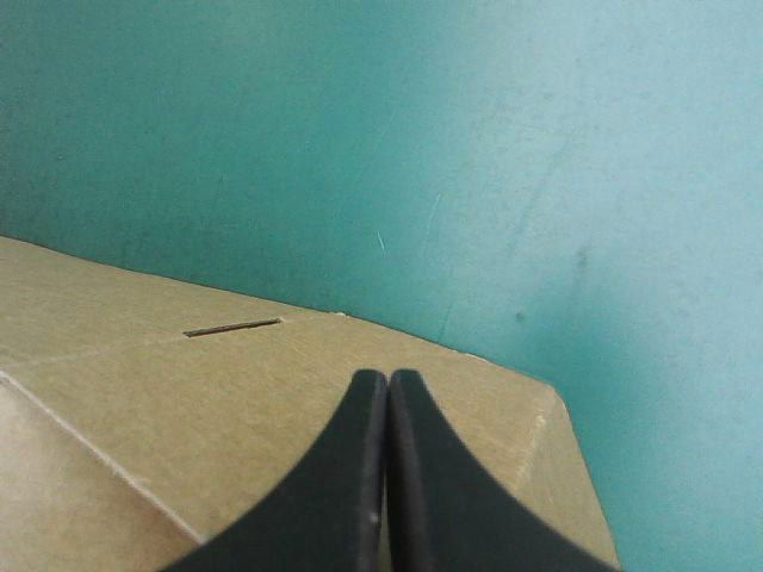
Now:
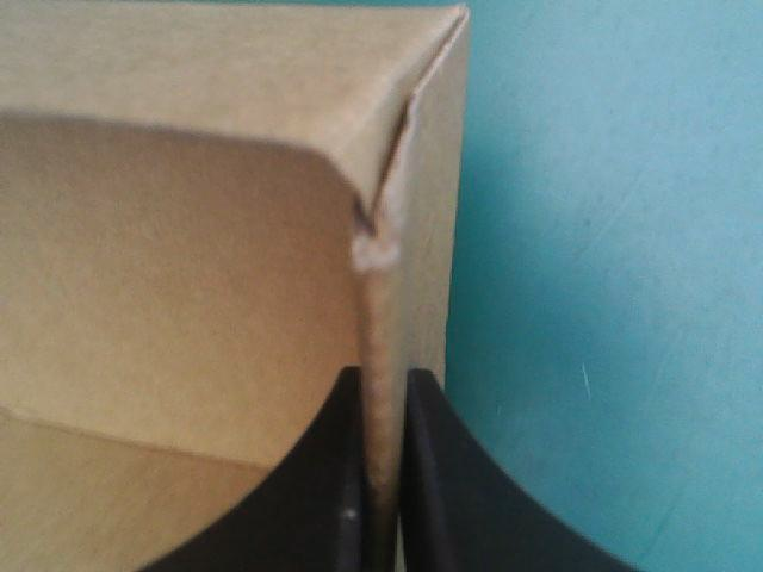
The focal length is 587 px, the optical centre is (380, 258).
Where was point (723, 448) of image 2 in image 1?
[468, 282]
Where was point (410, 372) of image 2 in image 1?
on the gripper
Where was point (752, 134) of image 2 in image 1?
[463, 68]
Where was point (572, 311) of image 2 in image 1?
[367, 204]
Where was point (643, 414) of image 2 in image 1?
[417, 267]
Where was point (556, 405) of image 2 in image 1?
[362, 272]
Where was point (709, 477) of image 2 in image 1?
[462, 304]
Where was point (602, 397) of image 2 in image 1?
[390, 261]
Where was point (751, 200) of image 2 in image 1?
[467, 111]
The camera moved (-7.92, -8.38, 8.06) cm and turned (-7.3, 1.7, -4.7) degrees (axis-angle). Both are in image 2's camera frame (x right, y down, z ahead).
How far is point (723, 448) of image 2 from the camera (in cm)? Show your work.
Match in image 1: (468, 282)
Lens distortion: small
Corrected for the turn = (468, 282) rotated by (7.3, -1.7, 4.7) degrees = (451, 214)
Shift in x = 451 − 723 = -272 px
Pixels from centre = 451 − 380 = 71 px
Depth = (focal length × move right − pixels from centre × move ahead) ÷ shift = (587 × (-7.92) − 71 × 8.06) ÷ (-272) = (-4649.04 − 572.26) ÷ (-272) = -5221.3 ÷ (-272) = 19.2 cm
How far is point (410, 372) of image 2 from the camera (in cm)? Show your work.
Match in image 1: it moves with the camera, so can't triangulate
Depth ≈ 11.6 cm
